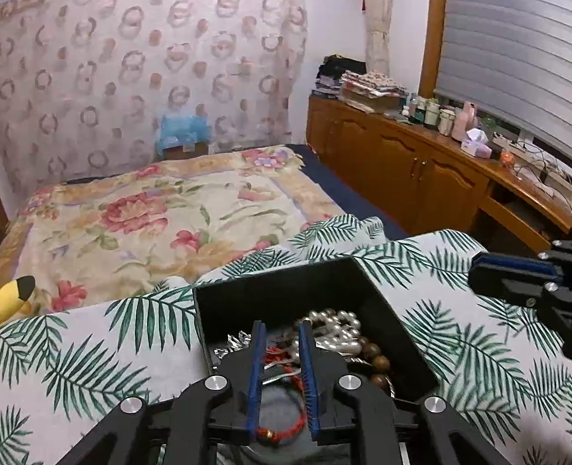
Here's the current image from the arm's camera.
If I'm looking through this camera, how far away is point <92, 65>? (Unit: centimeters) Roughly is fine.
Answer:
~120 cm
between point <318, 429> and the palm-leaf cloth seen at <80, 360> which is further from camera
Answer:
the palm-leaf cloth seen at <80, 360>
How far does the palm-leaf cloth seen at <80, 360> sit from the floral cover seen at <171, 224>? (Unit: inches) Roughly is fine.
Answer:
~28 in
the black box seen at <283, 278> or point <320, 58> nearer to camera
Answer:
the black box seen at <283, 278>
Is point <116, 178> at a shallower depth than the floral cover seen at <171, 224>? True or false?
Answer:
false
